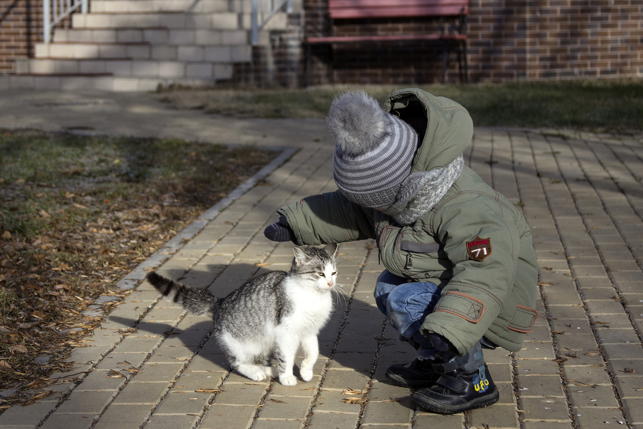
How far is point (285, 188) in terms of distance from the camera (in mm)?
7096

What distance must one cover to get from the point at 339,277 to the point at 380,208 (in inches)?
76.2

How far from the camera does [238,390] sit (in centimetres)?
341

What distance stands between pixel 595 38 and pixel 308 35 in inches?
238

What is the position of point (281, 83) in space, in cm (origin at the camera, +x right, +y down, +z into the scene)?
(-82, -270, 1456)

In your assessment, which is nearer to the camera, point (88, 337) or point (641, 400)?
point (641, 400)

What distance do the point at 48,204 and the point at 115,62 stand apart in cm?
848

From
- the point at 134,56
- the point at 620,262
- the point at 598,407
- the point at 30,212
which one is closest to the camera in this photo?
the point at 598,407

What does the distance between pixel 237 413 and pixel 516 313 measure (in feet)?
4.32

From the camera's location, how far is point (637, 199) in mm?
6498

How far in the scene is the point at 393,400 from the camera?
3.29 meters

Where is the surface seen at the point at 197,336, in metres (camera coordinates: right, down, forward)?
(-0.71, 0.70, 4.04)

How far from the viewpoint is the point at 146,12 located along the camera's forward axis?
14776mm

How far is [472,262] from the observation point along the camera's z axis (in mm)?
2809

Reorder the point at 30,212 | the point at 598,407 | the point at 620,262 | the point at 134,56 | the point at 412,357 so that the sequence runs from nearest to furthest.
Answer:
the point at 598,407 → the point at 412,357 → the point at 620,262 → the point at 30,212 → the point at 134,56

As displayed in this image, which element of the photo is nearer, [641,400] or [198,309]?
[641,400]

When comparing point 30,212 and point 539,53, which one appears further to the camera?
point 539,53

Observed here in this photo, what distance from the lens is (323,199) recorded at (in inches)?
138

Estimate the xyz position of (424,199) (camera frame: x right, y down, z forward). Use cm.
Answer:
(42, -6, 290)

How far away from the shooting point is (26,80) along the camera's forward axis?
14.1 metres

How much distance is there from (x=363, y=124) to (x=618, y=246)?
3.35 meters

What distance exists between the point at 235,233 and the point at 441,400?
9.95ft

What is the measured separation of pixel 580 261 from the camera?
5.03 metres
